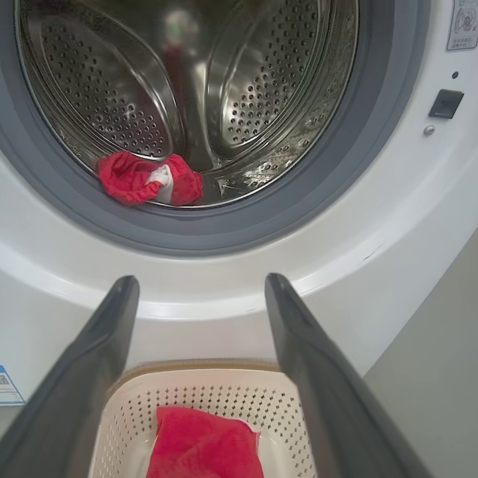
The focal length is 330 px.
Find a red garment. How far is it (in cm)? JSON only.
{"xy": [204, 449], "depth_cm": 39.8}
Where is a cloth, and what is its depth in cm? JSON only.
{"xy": [172, 186], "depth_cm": 33.6}
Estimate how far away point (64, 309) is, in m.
0.35
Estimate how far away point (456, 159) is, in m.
0.28
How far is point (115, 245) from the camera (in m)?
0.34
